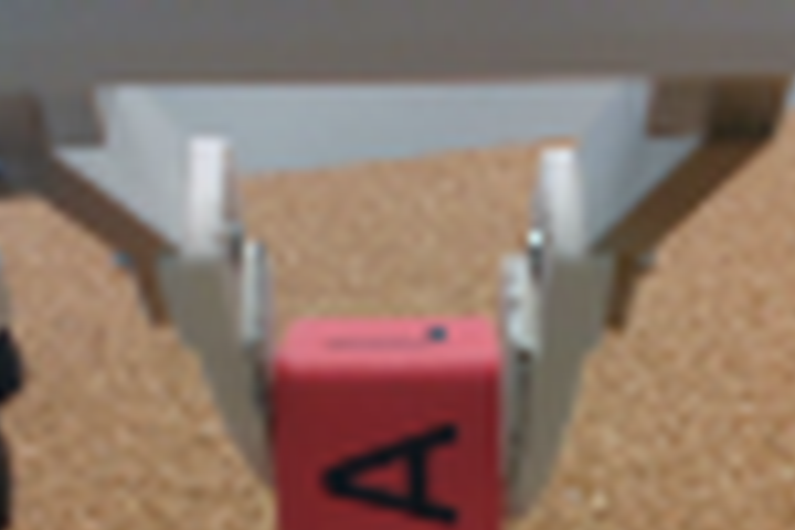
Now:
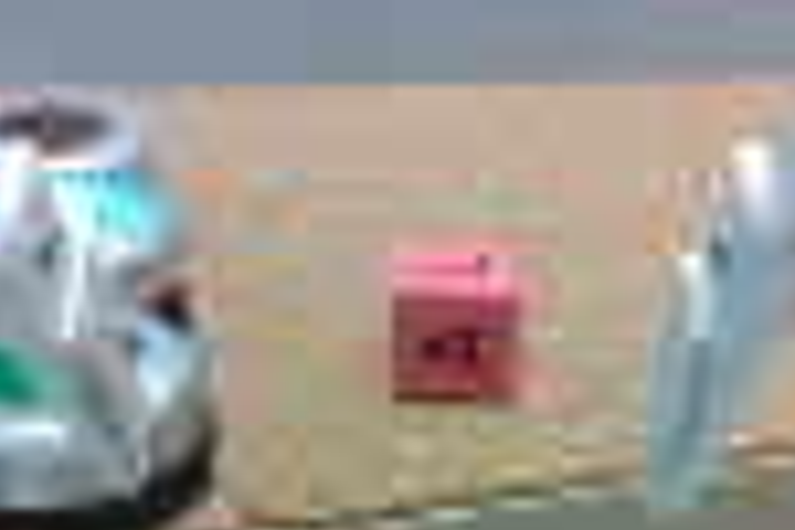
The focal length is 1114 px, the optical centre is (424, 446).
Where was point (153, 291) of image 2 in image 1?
out of view
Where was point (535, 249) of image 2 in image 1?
hidden
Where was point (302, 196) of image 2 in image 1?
hidden
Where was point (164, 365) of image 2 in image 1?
out of view
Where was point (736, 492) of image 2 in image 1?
out of view
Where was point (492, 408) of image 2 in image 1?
out of view
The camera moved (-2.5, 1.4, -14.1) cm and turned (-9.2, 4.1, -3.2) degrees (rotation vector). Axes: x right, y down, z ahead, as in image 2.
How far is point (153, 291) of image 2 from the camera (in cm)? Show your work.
Same point in image 1: out of view, so can't triangulate
Estimated depth ≈ 33.8 cm
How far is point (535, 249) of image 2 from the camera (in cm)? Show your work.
Same point in image 1: hidden, so can't triangulate
Estimated depth ≈ 41.2 cm
